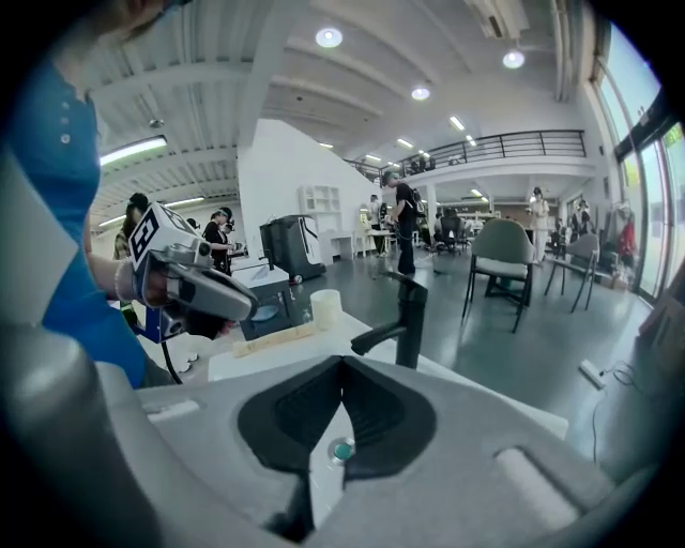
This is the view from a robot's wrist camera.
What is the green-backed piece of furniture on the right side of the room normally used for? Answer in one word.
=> Sitting
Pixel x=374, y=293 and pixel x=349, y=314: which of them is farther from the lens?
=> pixel x=374, y=293
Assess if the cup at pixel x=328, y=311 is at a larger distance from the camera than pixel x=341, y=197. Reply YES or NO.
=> NO
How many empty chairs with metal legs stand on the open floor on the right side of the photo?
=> There are two empty chairs on the right side.
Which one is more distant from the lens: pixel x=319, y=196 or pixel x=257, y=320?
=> pixel x=319, y=196
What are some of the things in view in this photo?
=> In view are a gripper with black jaws, a person in blue, chairs, a white shelf, ceiling lights, a balcony railing and several people in the background.
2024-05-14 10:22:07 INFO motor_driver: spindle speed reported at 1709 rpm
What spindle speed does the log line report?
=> 1709 rpm
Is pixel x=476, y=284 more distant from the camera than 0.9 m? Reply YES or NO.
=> YES
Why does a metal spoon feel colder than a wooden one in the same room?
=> Metal conducts heat away from your hand faster than wood does.
